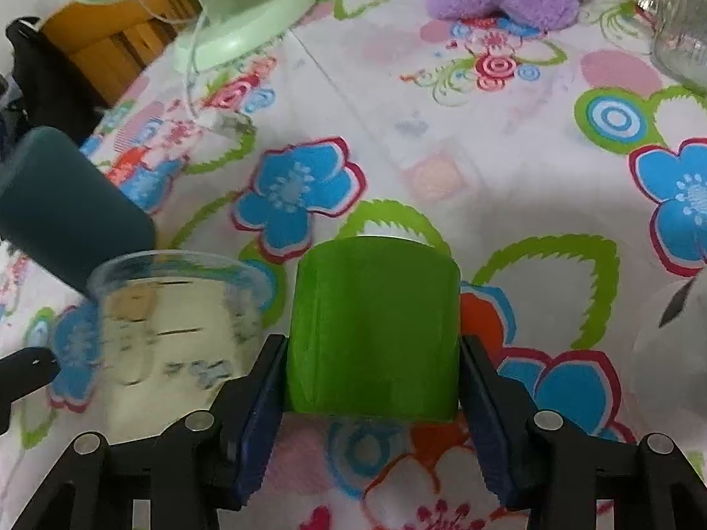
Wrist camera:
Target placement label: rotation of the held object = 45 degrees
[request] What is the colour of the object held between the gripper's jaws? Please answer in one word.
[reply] Green
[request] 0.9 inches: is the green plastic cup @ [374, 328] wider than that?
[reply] Yes
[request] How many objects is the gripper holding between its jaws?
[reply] The gripper is holding one object.
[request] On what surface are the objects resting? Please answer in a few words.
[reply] A floral-patterned tablecloth
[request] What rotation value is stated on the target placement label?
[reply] The stated rotation is 45 degrees.
